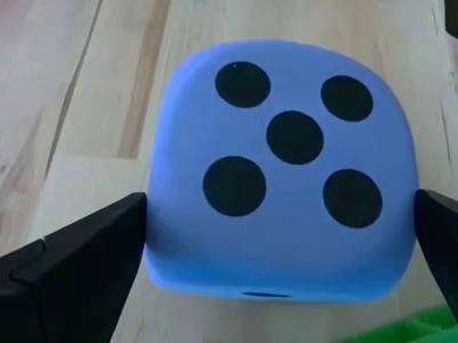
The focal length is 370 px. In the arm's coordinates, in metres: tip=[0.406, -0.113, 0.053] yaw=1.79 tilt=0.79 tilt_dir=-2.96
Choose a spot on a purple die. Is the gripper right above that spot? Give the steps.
Purple die: pixel (281, 172)
Spot straight below the gripper: (283, 205)
Offset right in the image ~ -0.002 m
Offset up in the image ~ 0.007 m
Image right, in the arm's axes = (cos(yaw), sin(yaw)) = (cos(1.79), sin(1.79)) = (-0.217, 0.976)
Image up, in the arm's axes = (-sin(yaw), cos(yaw)) = (-0.976, -0.217)
Move = offset right * image right + offset up * image up = -0.002 * (-0.217, 0.976) + 0.007 * (-0.976, -0.217) = (-0.006, -0.003) m
Goal = tip + move = (0.406, -0.113) + (-0.006, -0.003) = (0.400, -0.116) m
Length of the move = sqrt((-0.006)**2 + (-0.003)**2) = 0.007 m
Lined up (within 0.02 m)? 0.007 < 0.02, so yes
